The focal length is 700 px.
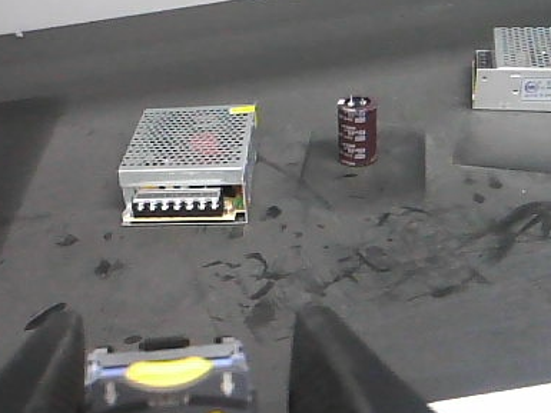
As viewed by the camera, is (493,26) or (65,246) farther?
(493,26)

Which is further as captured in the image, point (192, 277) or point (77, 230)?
point (77, 230)

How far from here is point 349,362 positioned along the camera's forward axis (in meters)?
0.097

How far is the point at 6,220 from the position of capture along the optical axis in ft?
1.805

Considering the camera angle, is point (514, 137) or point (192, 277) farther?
point (514, 137)

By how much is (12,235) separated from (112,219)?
0.079 meters

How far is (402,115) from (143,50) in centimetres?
35.1

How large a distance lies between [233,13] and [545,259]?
1.922ft

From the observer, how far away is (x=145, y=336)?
0.432m

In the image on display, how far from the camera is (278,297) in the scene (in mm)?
457

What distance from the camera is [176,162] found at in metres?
0.533

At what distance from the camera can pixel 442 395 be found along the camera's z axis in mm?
387

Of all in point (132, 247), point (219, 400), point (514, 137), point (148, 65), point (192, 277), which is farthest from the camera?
point (148, 65)

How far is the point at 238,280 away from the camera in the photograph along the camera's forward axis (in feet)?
1.550

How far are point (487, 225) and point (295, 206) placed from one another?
13.3cm

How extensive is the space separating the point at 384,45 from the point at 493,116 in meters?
0.198

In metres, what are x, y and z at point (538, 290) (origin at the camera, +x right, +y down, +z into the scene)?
(0.156, 0.050, 0.451)

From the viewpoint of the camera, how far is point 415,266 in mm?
476

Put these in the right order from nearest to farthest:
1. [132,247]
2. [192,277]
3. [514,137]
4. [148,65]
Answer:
[192,277], [132,247], [514,137], [148,65]

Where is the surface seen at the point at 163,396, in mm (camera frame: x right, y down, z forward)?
(-16, 28, 103)

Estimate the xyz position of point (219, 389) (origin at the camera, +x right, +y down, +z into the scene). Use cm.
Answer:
(-0.8, 2.7, 10.5)

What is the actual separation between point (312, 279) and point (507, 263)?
12.2 centimetres

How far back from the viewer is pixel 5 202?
0.574 meters
